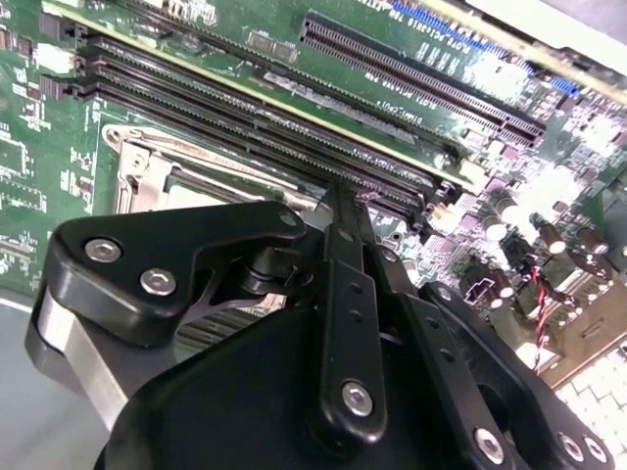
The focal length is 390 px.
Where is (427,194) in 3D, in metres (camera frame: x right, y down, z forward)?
(0.045, -0.015, 0.151)

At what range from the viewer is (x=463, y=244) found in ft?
0.564

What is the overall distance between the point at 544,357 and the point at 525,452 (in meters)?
0.102

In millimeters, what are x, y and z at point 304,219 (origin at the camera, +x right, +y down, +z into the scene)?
(-3, -4, 128)

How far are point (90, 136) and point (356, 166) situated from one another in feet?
0.360

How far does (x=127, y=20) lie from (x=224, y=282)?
0.279 ft

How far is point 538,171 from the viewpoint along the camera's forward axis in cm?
15.0

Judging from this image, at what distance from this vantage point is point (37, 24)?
0.446 feet

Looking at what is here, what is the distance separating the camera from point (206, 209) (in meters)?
0.098

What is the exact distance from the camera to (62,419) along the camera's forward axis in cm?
18.0

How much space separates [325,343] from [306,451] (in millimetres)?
18

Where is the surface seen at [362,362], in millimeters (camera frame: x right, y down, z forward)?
(9, 24, 70)

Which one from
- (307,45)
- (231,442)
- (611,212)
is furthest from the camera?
(611,212)

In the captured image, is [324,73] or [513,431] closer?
[513,431]

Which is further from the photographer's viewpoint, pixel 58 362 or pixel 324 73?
pixel 324 73

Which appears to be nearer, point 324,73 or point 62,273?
point 62,273

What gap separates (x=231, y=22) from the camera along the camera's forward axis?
5.13 inches

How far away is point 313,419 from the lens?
61mm

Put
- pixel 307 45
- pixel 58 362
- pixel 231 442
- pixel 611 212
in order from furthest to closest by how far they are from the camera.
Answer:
pixel 611 212, pixel 307 45, pixel 58 362, pixel 231 442

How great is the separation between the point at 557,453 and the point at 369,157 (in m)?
0.109

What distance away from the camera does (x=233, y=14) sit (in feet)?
0.423

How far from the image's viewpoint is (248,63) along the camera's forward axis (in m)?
0.130

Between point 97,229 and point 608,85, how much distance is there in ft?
0.318
